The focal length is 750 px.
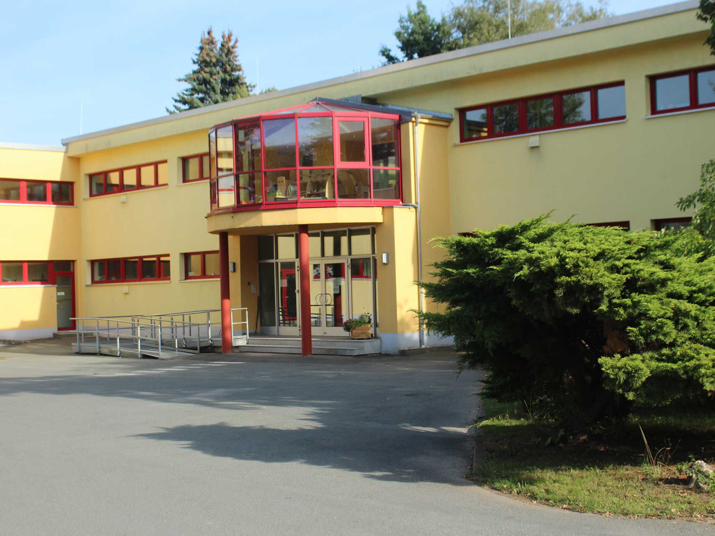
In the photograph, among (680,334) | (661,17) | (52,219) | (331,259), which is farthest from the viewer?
(52,219)

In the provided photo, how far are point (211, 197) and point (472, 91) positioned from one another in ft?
24.9

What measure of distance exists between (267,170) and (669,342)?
14.1m

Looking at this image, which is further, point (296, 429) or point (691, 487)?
point (296, 429)

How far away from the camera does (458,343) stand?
24.3 feet

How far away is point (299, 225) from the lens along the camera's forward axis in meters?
18.9

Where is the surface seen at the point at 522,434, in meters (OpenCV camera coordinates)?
(1.87, 1.89, 8.53)

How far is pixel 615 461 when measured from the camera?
278 inches

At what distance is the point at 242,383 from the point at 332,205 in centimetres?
584

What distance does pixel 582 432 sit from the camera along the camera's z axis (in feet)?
25.5

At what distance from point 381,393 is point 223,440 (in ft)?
13.1

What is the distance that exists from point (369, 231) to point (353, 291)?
167cm

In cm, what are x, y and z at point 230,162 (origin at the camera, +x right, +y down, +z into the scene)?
(-334, -277, 1991)

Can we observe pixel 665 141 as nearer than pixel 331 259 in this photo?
Yes

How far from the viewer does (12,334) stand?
2780cm

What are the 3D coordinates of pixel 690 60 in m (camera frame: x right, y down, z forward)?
(7.25, -4.52, 16.27)

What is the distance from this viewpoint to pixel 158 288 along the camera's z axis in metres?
26.5

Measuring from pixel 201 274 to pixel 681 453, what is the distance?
65.9ft

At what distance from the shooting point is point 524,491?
6.47 m

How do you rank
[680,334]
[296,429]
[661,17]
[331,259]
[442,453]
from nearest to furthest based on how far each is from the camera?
[680,334], [442,453], [296,429], [661,17], [331,259]

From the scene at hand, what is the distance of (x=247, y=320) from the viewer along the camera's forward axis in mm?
22267

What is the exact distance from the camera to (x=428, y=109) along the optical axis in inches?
816

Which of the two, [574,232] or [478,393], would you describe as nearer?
[574,232]
